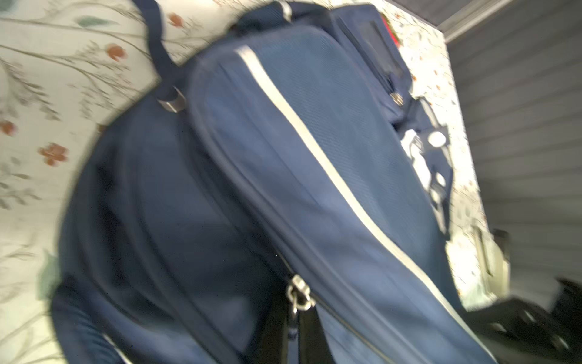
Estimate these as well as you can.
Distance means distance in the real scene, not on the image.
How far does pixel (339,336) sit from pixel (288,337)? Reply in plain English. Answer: 39 mm
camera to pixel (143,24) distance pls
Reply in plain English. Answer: Depth: 214 mm.
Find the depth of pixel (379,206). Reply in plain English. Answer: About 143 mm.
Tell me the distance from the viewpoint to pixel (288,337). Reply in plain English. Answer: Depth: 68 mm.
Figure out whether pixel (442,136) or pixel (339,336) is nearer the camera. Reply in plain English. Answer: Looks like pixel (339,336).
